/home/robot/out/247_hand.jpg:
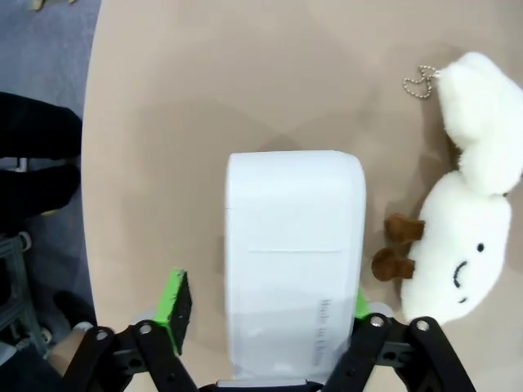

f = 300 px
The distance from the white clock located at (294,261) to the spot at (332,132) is 95mm.
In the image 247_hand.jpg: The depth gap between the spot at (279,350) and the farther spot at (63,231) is 921mm.
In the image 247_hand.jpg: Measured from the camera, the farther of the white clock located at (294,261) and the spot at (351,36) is the spot at (351,36).
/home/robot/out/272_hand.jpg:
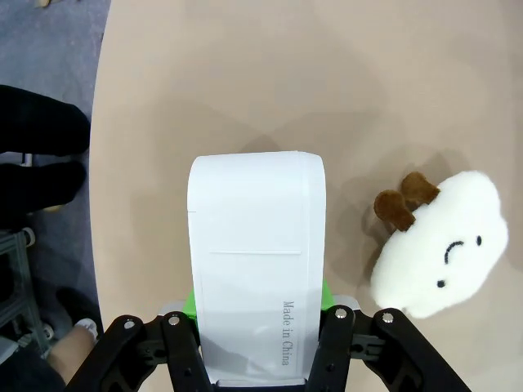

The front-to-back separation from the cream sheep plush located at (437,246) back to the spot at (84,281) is 934mm.
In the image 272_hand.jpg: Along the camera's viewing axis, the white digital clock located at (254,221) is 97mm out.
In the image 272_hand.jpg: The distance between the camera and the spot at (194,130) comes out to 166mm.
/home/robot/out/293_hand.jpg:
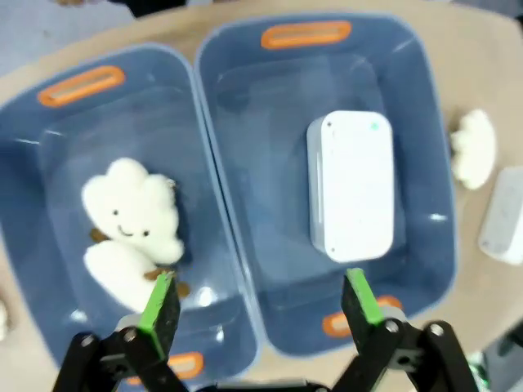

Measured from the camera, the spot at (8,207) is 193mm away.
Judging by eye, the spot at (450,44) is 317mm from the camera.
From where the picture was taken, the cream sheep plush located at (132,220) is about 228mm away.
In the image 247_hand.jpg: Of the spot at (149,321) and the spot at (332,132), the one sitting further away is the spot at (332,132).
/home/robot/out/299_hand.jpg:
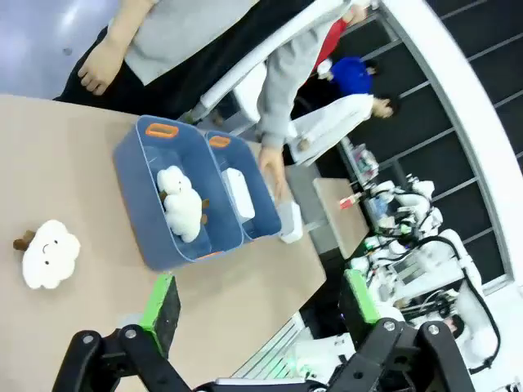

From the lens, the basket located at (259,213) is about 807mm away.
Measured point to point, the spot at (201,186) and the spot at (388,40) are 4802mm apart.
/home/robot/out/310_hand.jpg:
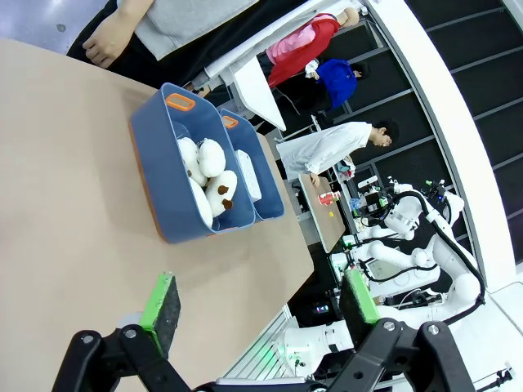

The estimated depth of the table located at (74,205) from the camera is 338mm.
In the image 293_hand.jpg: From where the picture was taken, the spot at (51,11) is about 929mm away.
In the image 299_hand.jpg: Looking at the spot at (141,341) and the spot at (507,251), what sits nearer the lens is the spot at (141,341).
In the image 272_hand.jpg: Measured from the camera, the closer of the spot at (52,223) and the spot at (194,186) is the spot at (194,186).
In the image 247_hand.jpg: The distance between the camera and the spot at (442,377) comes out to 67mm.
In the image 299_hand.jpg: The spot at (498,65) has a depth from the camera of 2992mm.
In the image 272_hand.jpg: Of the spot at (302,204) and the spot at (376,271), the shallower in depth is the spot at (302,204).
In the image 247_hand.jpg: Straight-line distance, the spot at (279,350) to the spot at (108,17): 212mm.
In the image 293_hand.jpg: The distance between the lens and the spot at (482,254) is 360mm.
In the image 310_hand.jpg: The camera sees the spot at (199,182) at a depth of 541mm.
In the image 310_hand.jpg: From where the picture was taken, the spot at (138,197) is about 456mm away.
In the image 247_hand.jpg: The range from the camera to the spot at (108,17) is 150mm.
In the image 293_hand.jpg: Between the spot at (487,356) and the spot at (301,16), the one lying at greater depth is the spot at (487,356).
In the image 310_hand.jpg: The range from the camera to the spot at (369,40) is 4266mm.
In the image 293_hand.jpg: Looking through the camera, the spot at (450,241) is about 242mm away.
